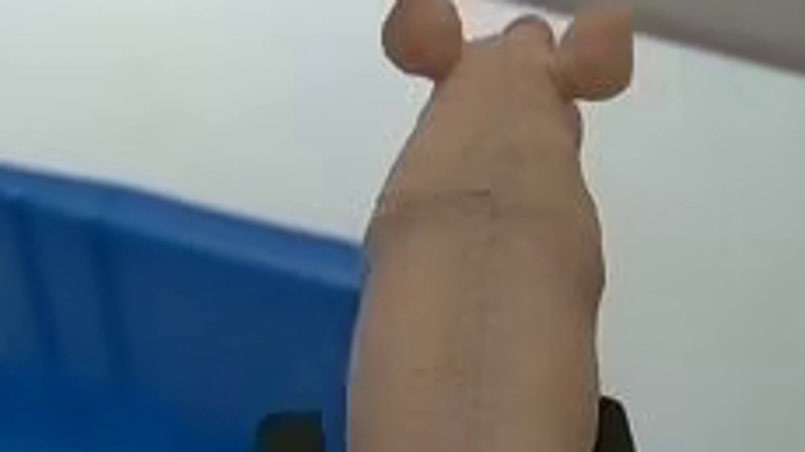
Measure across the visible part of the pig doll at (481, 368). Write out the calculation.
Actual span ~ 2.7 cm
Edges: (355, 352), (598, 383)
Span in pixels = sqrt((598 - 355)**2 + (383 - 352)**2) = 245 px
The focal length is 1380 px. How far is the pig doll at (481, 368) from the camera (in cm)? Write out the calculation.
Depth = focal length * actual span / span in pixels = 1380 * 2.7 / 245 = 15.2 cm
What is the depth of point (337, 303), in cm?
34.3
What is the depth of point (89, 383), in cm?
39.3
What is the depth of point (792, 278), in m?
0.440
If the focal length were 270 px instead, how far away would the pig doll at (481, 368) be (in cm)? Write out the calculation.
Depth = focal length * actual span / span in pixels = 270 * 2.7 / 245 = 3.0 cm
